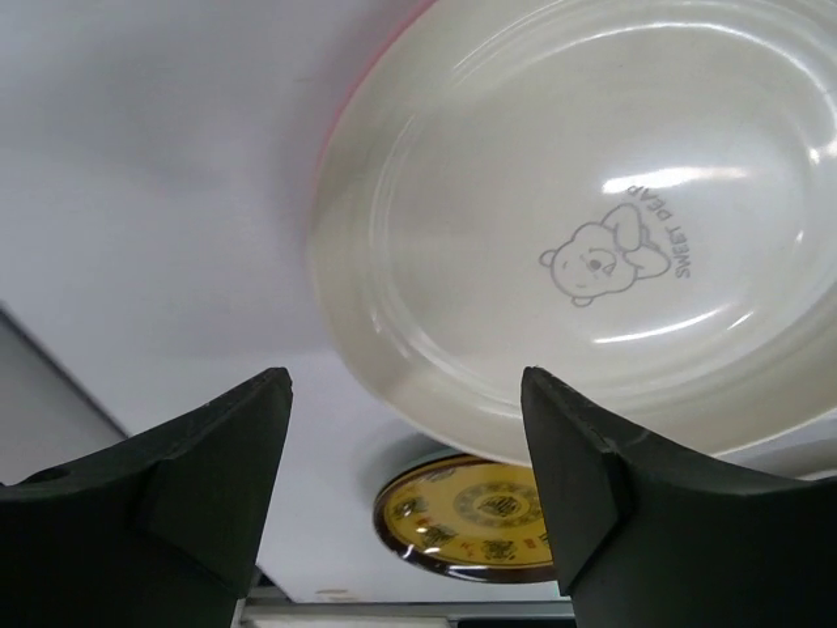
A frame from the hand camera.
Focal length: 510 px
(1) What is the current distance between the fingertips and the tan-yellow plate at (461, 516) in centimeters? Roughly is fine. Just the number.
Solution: 20
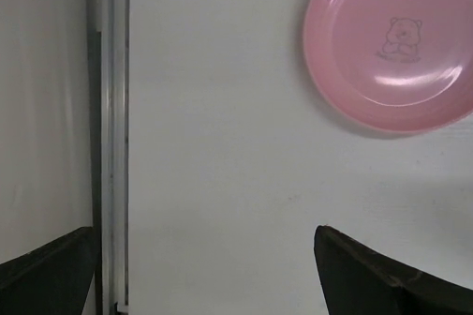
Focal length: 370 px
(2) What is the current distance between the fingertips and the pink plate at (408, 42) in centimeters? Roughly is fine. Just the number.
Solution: 34
